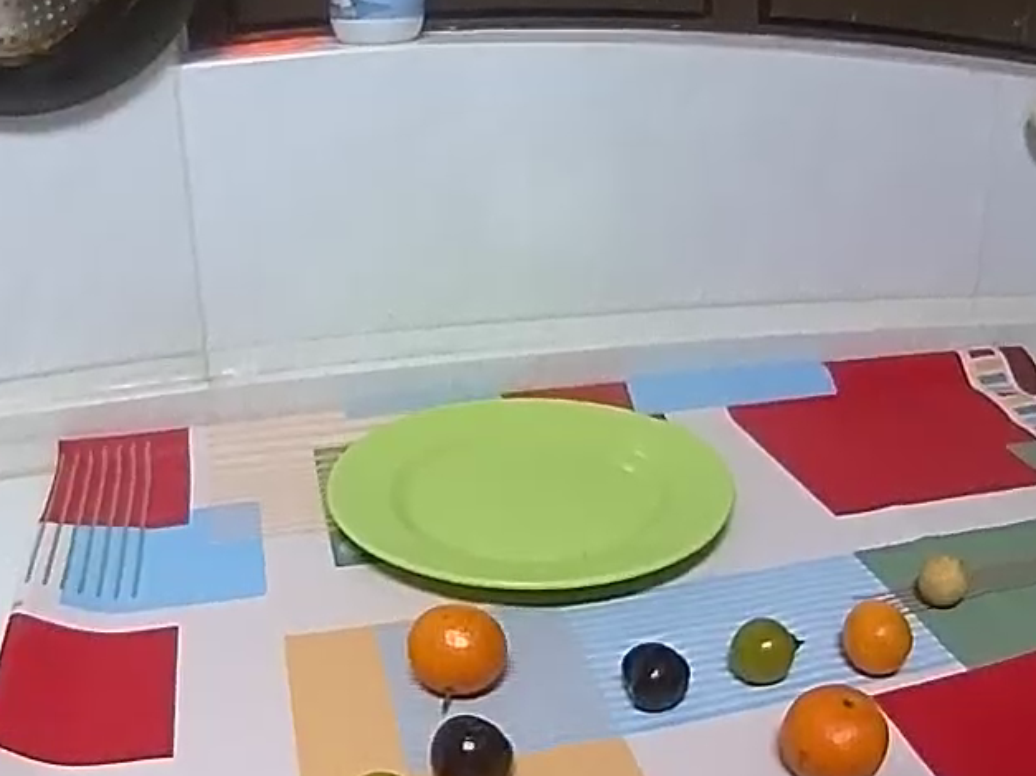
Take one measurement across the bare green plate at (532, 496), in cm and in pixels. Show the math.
Real size ≈ 21.7 cm
Opposite edges: (324, 500), (734, 500)
Size in the image = 734 − 324 = 410 px
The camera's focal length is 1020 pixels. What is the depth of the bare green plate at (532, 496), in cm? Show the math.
Distance from the camera = focal length × real size / size in the image = 1020 × 21.7 / 410 = 54.0 cm
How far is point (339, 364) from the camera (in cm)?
65.1
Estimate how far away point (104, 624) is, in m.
0.47
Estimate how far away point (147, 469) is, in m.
0.60
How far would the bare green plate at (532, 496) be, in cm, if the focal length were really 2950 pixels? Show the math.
Distance from the camera = focal length × real size / size in the image = 2950 × 21.7 / 410 = 156.1 cm
